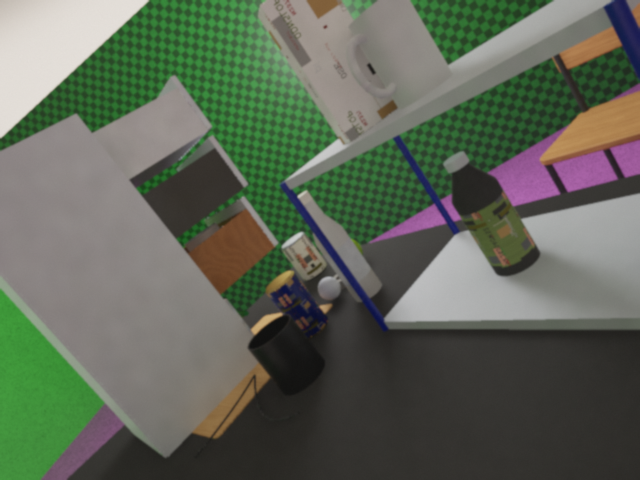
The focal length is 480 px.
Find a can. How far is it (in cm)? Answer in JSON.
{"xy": [304, 256], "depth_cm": 122.2}
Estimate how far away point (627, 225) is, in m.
0.577
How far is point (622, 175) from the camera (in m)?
2.105
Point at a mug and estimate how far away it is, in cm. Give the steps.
Pixel: (287, 355)
Endpoints: (266, 371), (308, 339)
Size in pixels = sqrt((308 - 266)**2 + (371 - 339)**2) = 53 px
Actual size ~ 8.2 cm
Distance from the camera = focal length * actual size / size in pixels = 480 * 8.2 / 53 = 74.3 cm
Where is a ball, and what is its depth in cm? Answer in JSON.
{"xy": [329, 288], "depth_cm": 98.8}
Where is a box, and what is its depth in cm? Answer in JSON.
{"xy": [324, 62], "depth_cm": 56.4}
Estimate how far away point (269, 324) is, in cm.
81.6
